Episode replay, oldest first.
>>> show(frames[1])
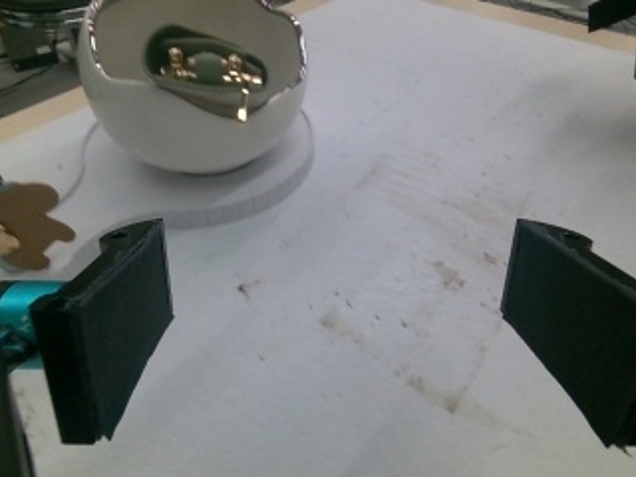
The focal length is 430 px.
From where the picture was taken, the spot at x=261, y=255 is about 0.256 m away.
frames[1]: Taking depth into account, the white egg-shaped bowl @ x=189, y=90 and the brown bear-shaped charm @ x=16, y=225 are 0.106 m apart.
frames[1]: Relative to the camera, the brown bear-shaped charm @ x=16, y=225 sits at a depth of 0.200 m.
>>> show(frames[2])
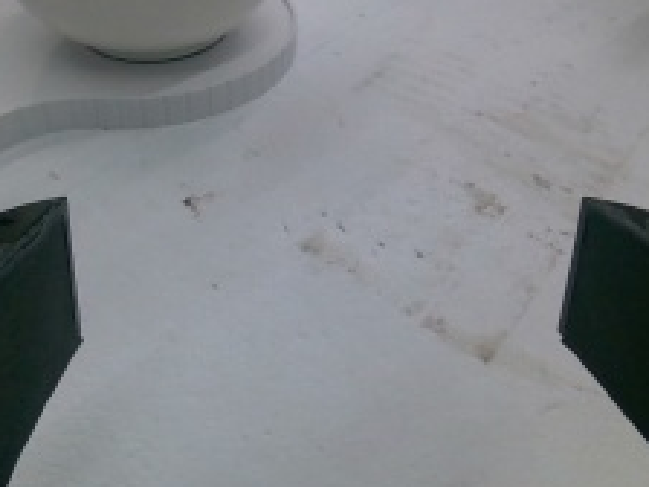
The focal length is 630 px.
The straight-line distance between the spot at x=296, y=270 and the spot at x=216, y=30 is 0.127 m.
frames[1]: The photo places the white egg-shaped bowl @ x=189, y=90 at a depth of 0.208 m.
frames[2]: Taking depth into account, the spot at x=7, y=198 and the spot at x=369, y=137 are 0.155 m apart.
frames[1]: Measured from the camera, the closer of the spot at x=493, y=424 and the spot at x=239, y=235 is the spot at x=493, y=424.
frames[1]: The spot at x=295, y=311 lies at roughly 0.229 m from the camera.
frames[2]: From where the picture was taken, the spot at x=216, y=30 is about 0.279 m away.
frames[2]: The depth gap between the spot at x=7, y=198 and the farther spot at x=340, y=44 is 0.116 m.
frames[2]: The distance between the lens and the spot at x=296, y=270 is 0.221 m.
